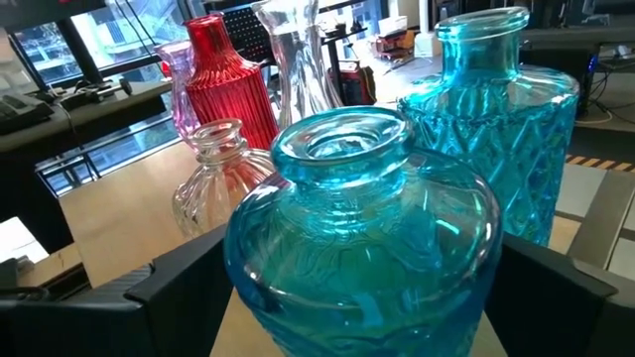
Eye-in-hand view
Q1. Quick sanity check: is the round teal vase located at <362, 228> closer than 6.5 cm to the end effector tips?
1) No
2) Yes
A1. 2)

